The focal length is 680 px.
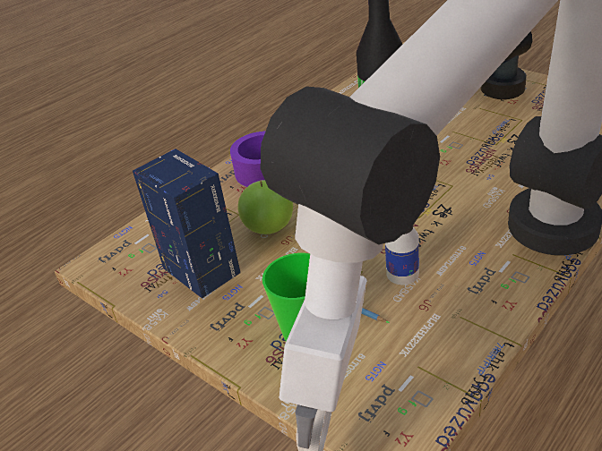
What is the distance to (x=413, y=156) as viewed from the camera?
0.50 m

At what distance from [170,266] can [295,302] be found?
25.4 centimetres

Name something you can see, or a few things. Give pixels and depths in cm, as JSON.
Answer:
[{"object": "box", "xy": [188, 221], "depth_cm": 86.0}, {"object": "bottle", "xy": [403, 258], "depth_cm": 87.9}]

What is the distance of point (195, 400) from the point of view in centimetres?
180.0

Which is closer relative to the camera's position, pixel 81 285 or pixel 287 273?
pixel 287 273

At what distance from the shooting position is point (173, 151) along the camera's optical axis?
0.91 metres

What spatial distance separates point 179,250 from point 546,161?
0.49 meters

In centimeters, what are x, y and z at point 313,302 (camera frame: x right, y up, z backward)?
(1.0, -6.5, -58.3)

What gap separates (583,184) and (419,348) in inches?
11.37

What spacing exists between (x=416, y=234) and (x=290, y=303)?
202 millimetres

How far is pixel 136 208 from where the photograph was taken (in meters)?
2.52

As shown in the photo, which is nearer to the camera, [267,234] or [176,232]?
[176,232]

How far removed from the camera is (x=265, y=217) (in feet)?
3.22

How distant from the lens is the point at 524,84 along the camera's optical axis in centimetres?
126.1

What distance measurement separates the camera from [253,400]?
790 millimetres

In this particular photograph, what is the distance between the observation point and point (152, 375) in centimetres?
188.5

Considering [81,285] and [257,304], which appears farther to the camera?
[81,285]

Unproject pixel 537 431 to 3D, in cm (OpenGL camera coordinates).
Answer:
(56.4, -49.2, -160.2)
